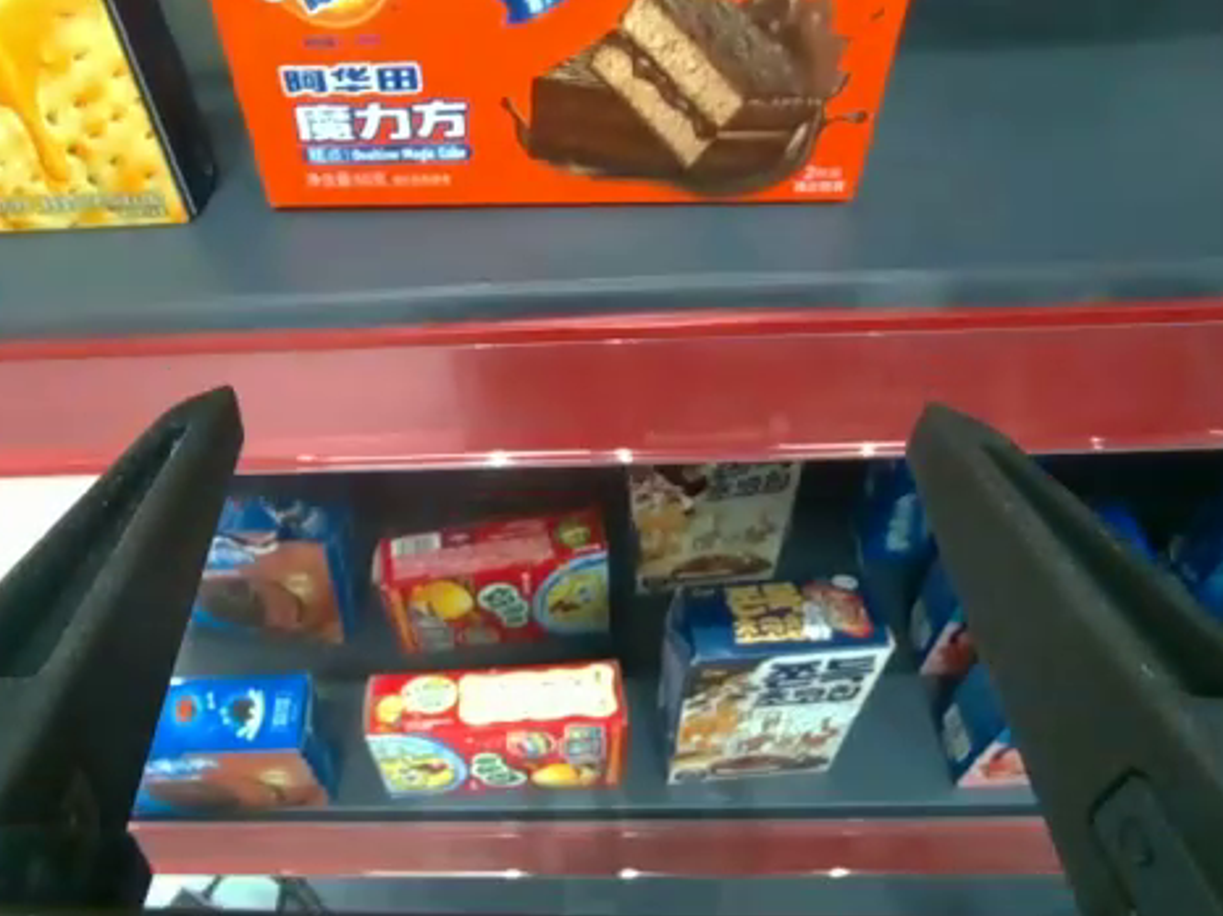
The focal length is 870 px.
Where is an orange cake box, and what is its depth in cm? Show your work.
Pixel: (434, 98)
Endpoints: (240, 99), (880, 99)
Span in the image = 880 - 240 = 640 px
True span ≈ 16.5 cm
Distance from the camera = focal length * true span / span in the image = 870 * 16.5 / 640 = 22.4 cm
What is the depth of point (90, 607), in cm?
8.5
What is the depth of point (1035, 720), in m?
0.095
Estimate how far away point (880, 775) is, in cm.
49.8
